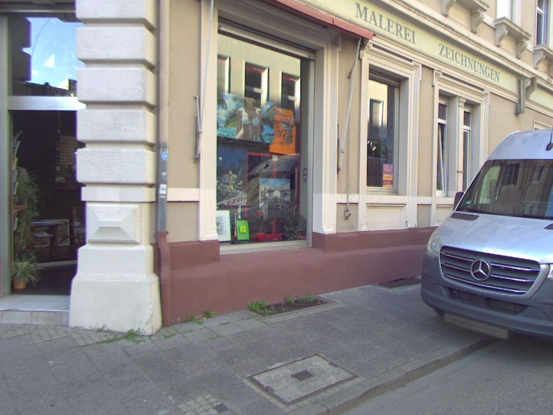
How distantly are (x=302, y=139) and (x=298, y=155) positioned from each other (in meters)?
0.31

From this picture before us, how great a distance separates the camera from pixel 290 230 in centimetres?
691

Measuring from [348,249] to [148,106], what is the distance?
3.61 meters

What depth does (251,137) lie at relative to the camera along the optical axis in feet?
21.1

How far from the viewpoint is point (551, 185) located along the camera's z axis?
18.8ft

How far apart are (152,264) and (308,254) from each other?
7.50ft

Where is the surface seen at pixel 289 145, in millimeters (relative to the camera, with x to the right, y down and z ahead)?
(213, -951, 6875)

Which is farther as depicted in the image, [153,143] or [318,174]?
[318,174]

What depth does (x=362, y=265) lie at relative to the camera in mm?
6841

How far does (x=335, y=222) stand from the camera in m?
6.64

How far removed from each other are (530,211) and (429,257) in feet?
4.10

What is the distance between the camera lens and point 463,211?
16.9 feet

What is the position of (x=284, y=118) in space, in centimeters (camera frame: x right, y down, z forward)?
(14, -134, 680)

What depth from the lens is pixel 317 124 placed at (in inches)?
260

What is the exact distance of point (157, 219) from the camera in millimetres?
4994

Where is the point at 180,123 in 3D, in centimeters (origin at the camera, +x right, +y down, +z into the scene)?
(-108, -93, 511)

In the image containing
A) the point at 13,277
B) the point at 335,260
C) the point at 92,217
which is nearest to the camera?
the point at 92,217

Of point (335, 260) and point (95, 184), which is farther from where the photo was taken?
point (335, 260)

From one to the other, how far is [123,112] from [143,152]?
45 centimetres

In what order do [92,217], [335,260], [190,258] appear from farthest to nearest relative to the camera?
[335,260], [190,258], [92,217]

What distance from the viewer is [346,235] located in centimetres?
676

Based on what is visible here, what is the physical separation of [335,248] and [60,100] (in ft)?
13.3

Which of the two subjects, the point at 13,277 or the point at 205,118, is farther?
the point at 13,277
